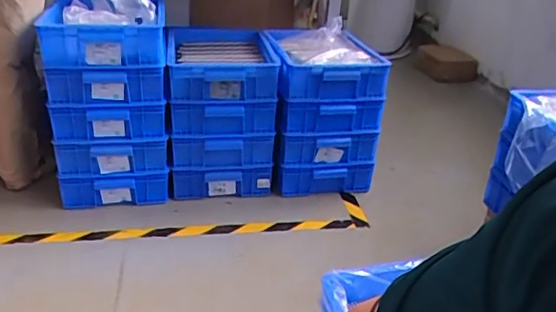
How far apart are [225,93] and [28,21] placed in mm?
510

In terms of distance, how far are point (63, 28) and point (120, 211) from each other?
1.698 feet

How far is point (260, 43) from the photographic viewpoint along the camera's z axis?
1685mm

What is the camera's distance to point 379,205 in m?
1.506

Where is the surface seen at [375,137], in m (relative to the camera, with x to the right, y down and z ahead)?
(0.288, -0.055, 1.559)

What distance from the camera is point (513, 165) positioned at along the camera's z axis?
1087mm

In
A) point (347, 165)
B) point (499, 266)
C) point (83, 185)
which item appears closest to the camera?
point (499, 266)

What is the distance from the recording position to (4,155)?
143.6 cm

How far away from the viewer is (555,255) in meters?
0.251

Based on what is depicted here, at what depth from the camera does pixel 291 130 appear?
4.914ft

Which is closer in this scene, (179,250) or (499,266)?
(499,266)

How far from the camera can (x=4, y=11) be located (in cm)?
115.3

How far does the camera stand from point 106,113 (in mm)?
1332

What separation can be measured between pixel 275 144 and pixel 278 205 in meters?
0.180

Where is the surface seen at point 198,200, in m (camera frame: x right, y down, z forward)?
(-0.228, 0.127, 1.518)

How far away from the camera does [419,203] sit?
152.3 cm

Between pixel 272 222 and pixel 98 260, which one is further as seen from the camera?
pixel 272 222

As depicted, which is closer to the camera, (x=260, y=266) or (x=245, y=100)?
(x=260, y=266)

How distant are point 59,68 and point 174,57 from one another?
1.438ft

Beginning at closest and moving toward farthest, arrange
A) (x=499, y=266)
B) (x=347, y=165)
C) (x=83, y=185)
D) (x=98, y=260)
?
1. (x=499, y=266)
2. (x=98, y=260)
3. (x=83, y=185)
4. (x=347, y=165)

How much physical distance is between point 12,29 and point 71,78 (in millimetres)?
163

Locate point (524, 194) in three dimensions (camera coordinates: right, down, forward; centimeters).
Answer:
(13.7, 2.1, 29.4)

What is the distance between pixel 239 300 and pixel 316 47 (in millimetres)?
888
